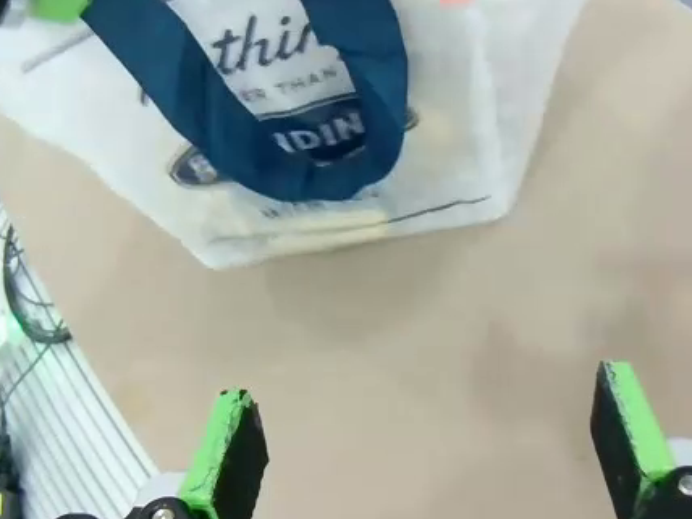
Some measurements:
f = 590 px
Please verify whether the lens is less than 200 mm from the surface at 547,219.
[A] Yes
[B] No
[B]
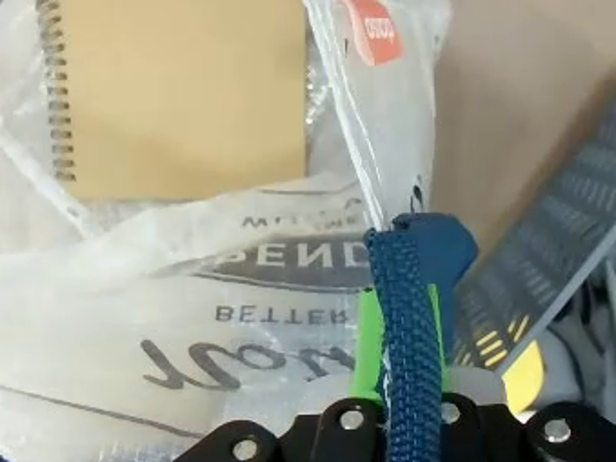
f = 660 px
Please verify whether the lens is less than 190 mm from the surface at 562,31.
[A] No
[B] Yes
[A]
